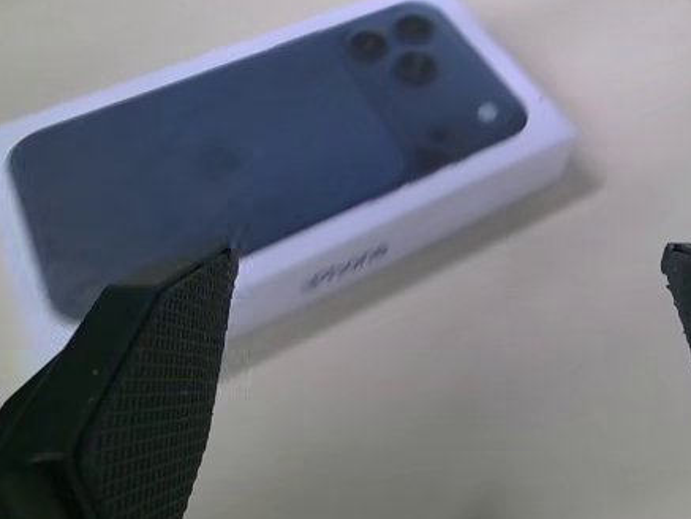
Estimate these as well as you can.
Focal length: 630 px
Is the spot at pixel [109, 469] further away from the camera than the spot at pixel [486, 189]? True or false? False.
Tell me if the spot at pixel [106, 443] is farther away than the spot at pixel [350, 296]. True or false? False.
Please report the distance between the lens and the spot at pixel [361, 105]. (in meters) About 0.213 m.
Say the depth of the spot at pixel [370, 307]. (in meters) About 0.203 m.
